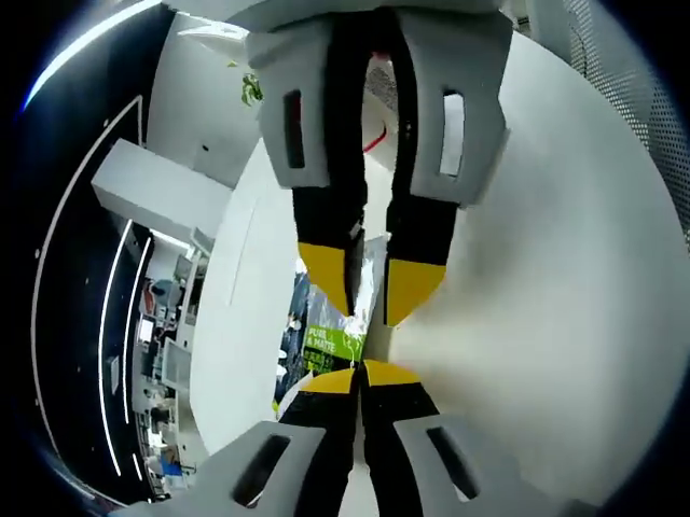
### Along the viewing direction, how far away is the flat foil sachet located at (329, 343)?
About 14.6 cm

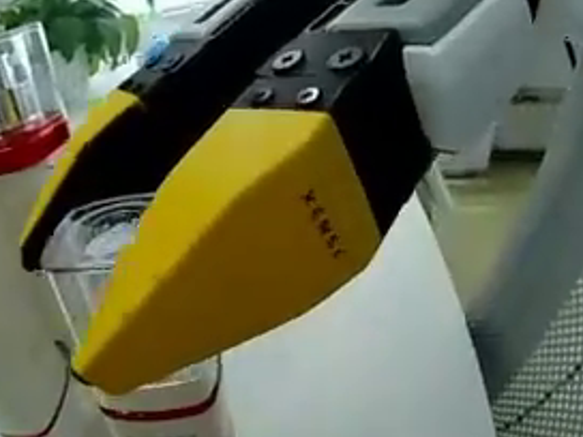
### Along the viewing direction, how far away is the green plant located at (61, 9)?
About 75.2 cm

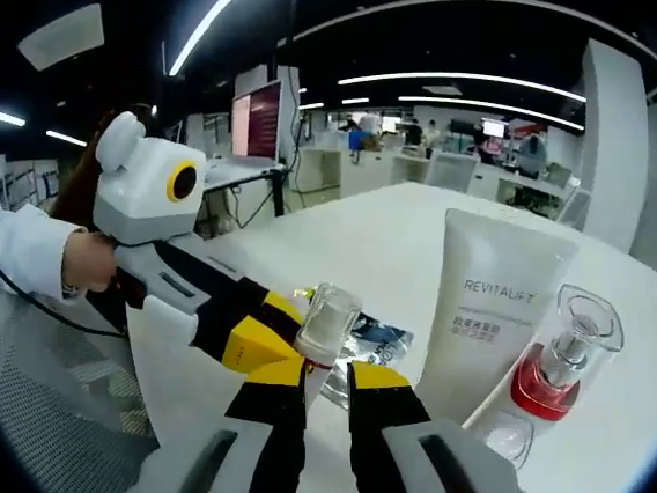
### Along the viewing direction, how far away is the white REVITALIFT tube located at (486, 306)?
About 8.4 cm

